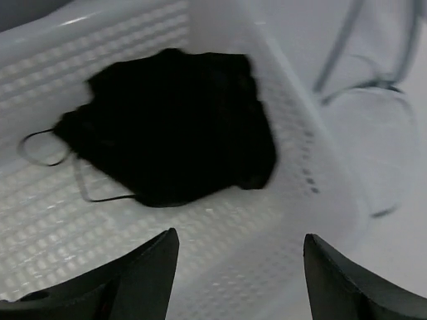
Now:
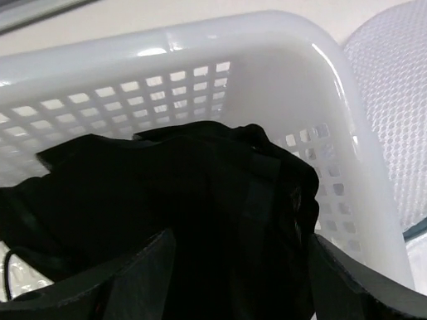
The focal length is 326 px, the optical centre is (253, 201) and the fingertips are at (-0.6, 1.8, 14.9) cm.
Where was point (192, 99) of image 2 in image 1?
[168, 33]
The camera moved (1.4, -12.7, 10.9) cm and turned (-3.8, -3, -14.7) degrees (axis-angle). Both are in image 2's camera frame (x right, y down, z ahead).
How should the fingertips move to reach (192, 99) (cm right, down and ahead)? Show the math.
Same point in image 1: (168, 33)
Lens distortion: small
Corrected for the turn = (168, 33) rotated by (3.8, 3, 14.7) degrees = (232, -8)
Shift in y = -8 - 99 = -107 px
Pixels from centre = -8 - 201 = -209 px
Depth = (focal length × move down - pixels from centre × move ahead) / shift = (326 × (-12.7) - (-209) × 10.9) / (-107) = (-4140.2 - (-2278.1)) / (-107) = -1862.1 / (-107) = 17.4 cm
Right of the camera = (x - centre x) × depth / focal length = (192 - 253) × 17.4 / 326 = -3.3 cm
Down from the camera = (y - centre y) × depth / focal length = (99 - 201) × 17.4 / 326 = -5.4 cm
Offset = (right, down, depth) - fingertips = (-3.3, -5.4, 17.4) - (-0.6, 1.8, 14.9) = (-2.7, -7.2, 2.5) cm
Is that point where the fingertips would close? no
